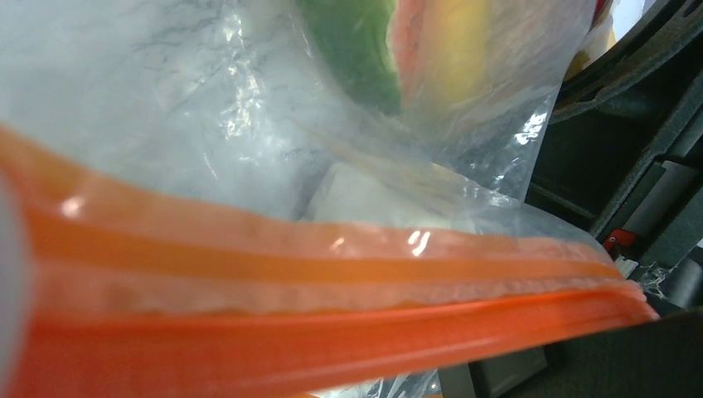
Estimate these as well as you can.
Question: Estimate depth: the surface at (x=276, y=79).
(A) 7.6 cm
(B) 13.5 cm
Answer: B

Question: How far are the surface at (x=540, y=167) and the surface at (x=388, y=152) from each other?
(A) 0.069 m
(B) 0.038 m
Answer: A

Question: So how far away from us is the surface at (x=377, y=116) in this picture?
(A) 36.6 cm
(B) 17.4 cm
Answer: B

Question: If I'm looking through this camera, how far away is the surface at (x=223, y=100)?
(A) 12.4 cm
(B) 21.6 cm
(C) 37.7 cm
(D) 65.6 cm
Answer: A

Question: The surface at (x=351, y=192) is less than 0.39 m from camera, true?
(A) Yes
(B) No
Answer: A

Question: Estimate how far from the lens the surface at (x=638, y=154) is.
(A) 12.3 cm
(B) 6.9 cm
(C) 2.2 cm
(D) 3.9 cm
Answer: A

